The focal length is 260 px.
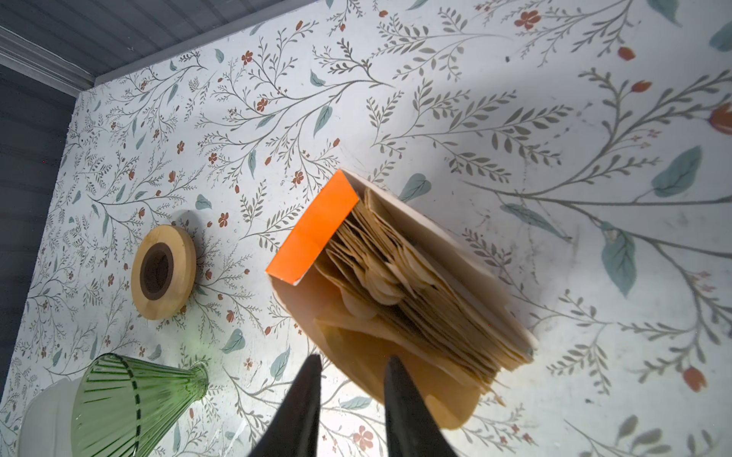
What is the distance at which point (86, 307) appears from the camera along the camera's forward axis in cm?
39.3

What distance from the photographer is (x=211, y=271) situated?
29.1 cm

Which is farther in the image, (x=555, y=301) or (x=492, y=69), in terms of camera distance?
(x=492, y=69)

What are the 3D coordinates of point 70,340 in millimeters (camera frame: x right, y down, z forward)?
(-439, 172, 398)

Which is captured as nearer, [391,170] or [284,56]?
[391,170]

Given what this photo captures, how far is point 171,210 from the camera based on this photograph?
340mm

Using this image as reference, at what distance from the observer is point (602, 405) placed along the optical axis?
143mm

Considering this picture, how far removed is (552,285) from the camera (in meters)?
0.161

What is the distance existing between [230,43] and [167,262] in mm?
275

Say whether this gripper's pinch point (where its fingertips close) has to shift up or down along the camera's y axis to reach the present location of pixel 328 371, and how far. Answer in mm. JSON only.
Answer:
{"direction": "down", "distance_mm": 66}

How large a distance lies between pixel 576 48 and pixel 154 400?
39.4 cm

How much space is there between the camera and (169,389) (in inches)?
8.73

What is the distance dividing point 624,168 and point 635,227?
3.4 cm

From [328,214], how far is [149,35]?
1.821 ft

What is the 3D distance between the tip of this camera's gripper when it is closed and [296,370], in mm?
159

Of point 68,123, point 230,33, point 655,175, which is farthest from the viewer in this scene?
point 68,123

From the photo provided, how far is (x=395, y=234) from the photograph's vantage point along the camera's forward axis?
10.5 centimetres

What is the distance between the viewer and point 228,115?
32.2cm

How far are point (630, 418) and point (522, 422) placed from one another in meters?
0.052

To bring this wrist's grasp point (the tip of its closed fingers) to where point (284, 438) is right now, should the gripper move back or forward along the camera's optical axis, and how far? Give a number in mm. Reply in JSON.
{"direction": "back", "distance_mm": 36}

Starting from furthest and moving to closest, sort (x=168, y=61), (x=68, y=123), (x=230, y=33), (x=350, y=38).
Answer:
(x=68, y=123)
(x=168, y=61)
(x=230, y=33)
(x=350, y=38)

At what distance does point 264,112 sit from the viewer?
295 millimetres

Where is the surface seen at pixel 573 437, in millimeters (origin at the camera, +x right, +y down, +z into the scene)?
(126, 115, 146)

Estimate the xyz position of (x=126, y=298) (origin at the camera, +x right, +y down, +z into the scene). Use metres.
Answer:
(-0.312, 0.098, 0.352)

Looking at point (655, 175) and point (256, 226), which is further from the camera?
point (256, 226)

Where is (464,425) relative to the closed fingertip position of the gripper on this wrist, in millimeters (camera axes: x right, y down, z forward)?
(74, 74, 74)

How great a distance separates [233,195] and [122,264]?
0.226 meters
